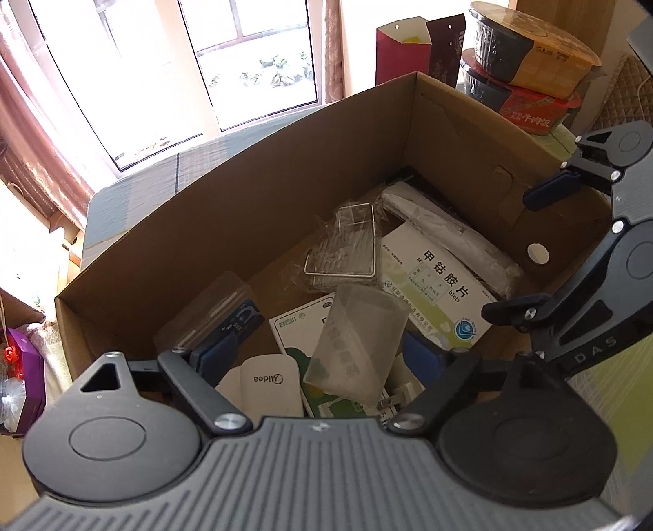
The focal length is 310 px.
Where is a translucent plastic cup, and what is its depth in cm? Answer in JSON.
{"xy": [355, 339], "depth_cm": 19.1}
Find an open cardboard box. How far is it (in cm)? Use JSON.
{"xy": [244, 163], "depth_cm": 18.6}
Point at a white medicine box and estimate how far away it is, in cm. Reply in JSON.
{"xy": [436, 281], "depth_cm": 23.8}
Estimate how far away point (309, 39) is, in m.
1.180
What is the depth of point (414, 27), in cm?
27.9
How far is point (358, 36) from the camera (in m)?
0.888
